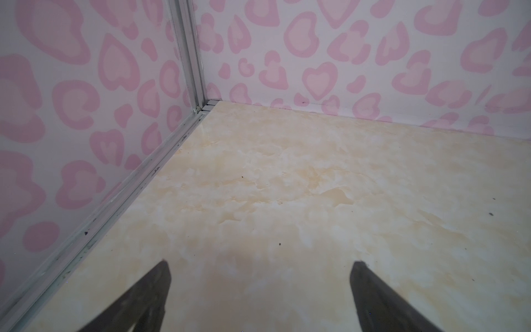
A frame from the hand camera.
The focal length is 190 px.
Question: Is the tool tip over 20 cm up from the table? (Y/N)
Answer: N.

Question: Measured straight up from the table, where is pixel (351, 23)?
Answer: It's 15.0 cm up.

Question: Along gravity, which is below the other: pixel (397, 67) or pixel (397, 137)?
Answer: Pixel (397, 137) is lower.

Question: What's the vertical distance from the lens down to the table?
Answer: The camera is at 20.0 cm.

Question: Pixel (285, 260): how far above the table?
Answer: Its height is 0.0 cm.

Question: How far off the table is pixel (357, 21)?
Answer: Its height is 15.3 cm.

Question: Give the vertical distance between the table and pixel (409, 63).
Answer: It's 9.7 cm up.

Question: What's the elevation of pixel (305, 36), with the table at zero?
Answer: It's 12.8 cm up.

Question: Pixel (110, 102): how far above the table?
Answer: It's 7.0 cm up.

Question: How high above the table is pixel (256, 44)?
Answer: It's 10.9 cm up.

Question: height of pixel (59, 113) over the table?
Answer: Its height is 8.8 cm.

